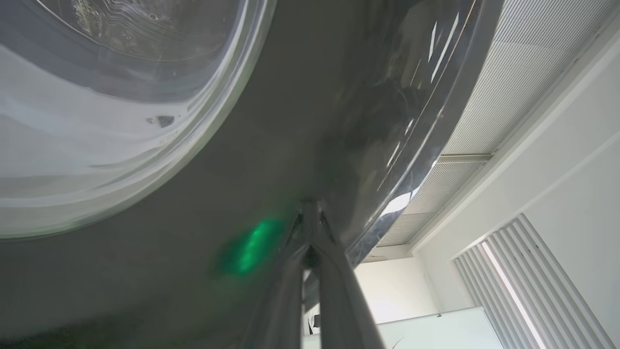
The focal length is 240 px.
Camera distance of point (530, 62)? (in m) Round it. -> Around 1.2 m
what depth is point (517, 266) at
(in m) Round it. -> Around 1.5 m
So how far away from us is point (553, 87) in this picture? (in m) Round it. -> Around 1.3 m
